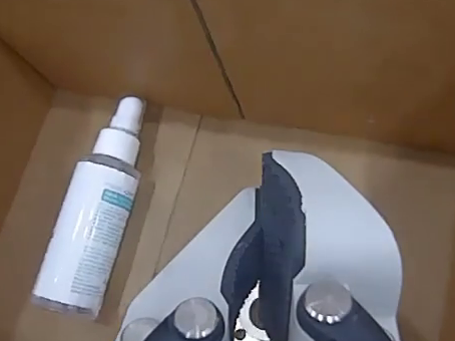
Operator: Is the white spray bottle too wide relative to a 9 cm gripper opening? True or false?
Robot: false
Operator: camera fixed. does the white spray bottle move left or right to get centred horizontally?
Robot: right
